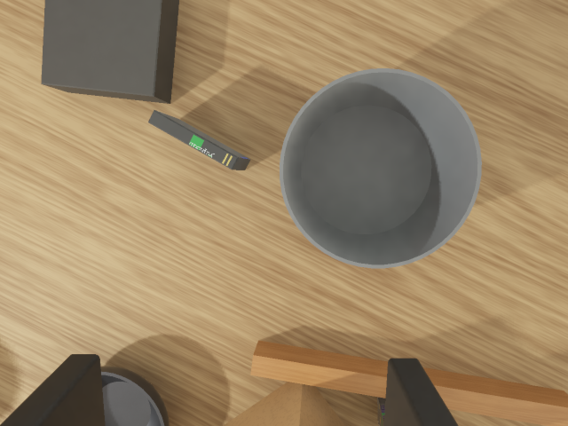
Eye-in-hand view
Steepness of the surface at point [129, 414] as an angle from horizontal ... 0 degrees
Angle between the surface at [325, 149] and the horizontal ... 0 degrees
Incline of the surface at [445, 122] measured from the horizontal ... 85 degrees
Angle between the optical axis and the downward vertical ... 8 degrees
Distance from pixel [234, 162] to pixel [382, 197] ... 10.7 centimetres
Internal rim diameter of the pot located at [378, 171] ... 10.5 centimetres
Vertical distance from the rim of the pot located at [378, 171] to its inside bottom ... 5.9 centimetres
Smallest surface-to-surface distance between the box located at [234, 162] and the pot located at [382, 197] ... 2.8 centimetres
